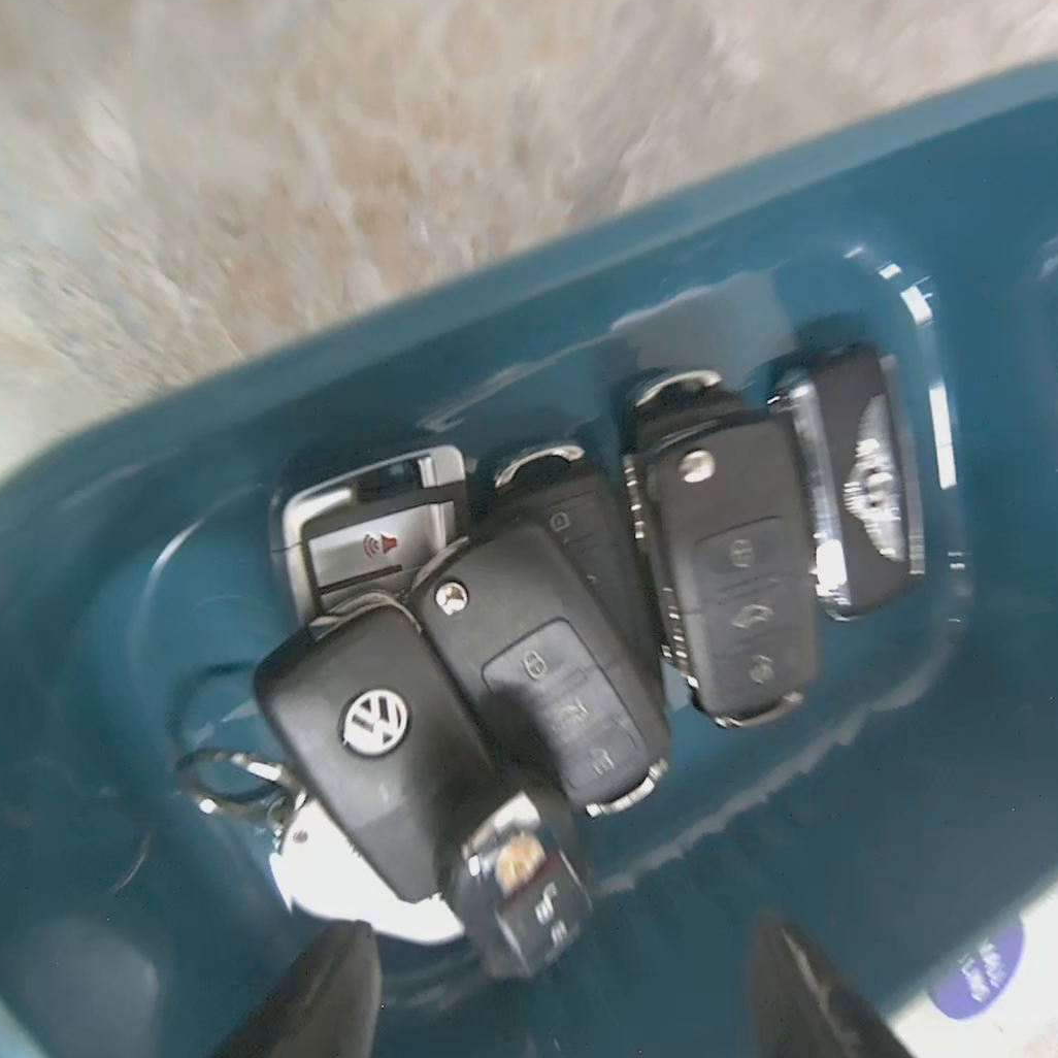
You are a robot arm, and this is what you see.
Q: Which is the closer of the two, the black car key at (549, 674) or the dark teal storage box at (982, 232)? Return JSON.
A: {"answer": "black car key"}
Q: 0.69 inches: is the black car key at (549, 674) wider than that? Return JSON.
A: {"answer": true}
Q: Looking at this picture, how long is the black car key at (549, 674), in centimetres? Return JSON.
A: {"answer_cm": 6.3}
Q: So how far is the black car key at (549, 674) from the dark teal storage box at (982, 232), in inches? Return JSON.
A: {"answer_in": 5.6}
